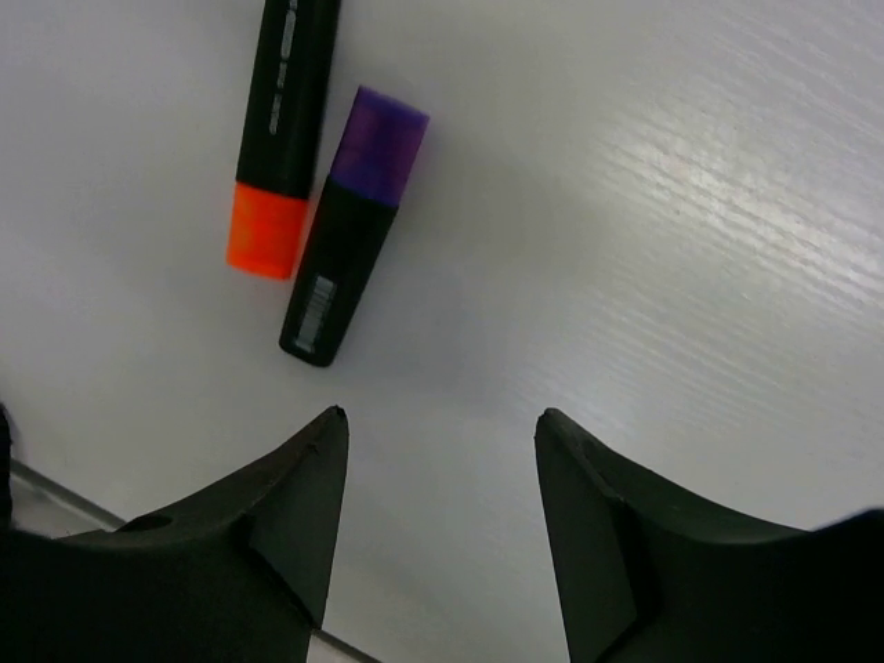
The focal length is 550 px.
For the purple-capped highlighter seen at 357,207 versus the orange-capped highlighter seen at 299,28 in the camera frame, the vertical direction is down.
the on-screen vertical direction for getting the purple cap seen at 384,130 to the orange-capped highlighter seen at 299,28 is up
The correct sideways move for the gripper to avoid the orange-capped highlighter seen at 299,28 is to the right.
Increasing the gripper's distance from the purple-capped highlighter seen at 357,207 requires a lateral move to the right.
In the image, the sideways direction away from the purple cap seen at 384,130 for the gripper is right.
